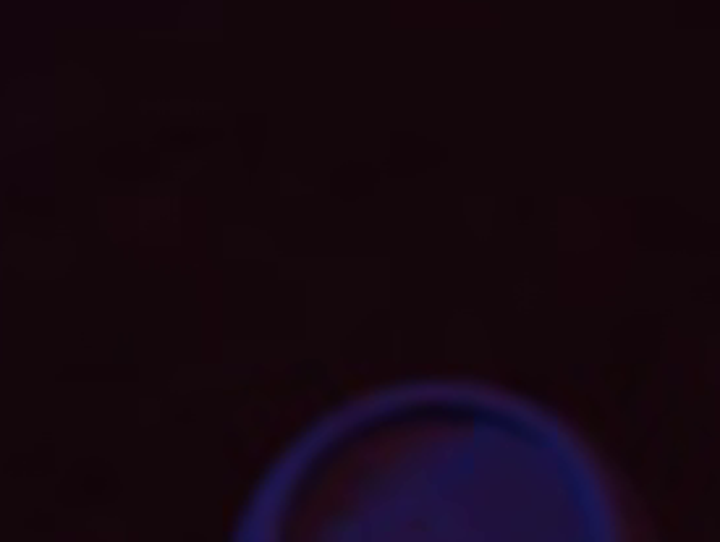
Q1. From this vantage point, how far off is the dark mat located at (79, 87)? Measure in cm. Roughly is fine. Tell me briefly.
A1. The depth is 18 centimeters.

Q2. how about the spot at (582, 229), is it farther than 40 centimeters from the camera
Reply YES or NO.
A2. NO

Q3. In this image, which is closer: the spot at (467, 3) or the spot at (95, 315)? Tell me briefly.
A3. The spot at (95, 315), it seems.

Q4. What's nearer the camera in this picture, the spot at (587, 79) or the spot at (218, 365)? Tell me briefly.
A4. The spot at (218, 365) is nearer.

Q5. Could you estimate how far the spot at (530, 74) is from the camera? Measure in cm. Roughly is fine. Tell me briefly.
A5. Depth: 20 centimeters.

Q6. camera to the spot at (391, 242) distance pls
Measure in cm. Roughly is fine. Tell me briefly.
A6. Estimated at 17 centimeters.

